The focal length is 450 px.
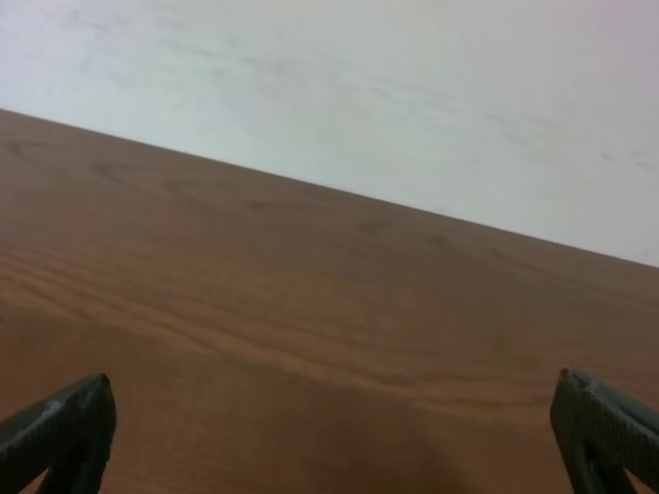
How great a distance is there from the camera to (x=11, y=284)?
13.30 inches

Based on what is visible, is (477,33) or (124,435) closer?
(124,435)

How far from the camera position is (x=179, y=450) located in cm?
25.6

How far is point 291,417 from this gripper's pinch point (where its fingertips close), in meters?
0.211

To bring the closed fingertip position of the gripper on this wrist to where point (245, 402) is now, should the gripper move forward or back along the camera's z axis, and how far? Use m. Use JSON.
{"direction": "forward", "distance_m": 0.197}

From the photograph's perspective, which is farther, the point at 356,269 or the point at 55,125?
the point at 55,125

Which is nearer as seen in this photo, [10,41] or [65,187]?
[65,187]

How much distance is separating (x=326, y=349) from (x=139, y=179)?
325 mm

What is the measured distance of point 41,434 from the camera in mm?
73

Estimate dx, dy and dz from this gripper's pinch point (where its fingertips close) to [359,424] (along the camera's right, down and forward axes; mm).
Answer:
(20, 84, 201)

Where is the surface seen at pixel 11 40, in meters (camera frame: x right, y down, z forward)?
(-0.419, -0.273, 0.581)

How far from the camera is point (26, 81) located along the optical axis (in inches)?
23.75

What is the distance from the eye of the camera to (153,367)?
0.301m

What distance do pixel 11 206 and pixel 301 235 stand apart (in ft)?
0.931

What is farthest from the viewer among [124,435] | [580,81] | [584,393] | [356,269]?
[580,81]

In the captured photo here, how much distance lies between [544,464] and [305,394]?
0.168 metres

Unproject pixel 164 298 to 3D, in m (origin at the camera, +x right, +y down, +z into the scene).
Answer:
(-0.134, 0.042, 0.360)

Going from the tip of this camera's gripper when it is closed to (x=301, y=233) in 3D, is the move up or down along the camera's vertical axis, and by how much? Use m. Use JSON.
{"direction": "up", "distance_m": 0.049}

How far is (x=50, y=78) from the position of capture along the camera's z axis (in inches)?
23.47

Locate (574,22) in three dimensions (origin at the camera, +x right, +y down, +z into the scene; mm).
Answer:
(263, -241, 472)

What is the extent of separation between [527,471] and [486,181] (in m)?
0.367

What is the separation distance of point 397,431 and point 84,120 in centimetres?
58.4

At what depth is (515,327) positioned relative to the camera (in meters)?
0.424

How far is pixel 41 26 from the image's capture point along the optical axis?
566 millimetres

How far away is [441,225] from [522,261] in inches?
4.23

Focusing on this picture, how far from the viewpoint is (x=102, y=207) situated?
0.455 m

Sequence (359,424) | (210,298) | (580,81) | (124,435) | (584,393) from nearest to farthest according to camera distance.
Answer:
(584,393)
(124,435)
(359,424)
(210,298)
(580,81)
